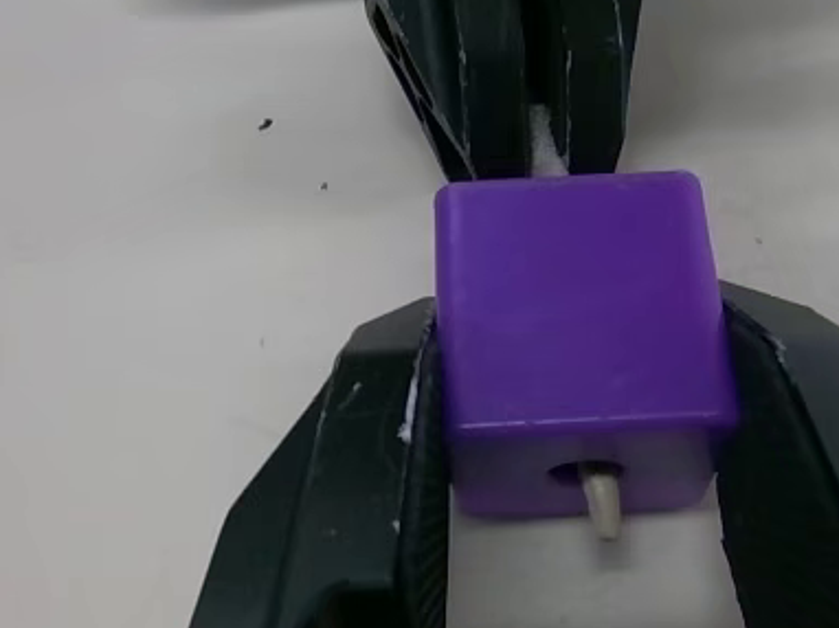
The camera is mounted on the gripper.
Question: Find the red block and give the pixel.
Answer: red block not visible

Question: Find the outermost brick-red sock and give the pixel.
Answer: not in view

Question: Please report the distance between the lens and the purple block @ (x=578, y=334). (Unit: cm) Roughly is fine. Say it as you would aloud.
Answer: eight centimetres

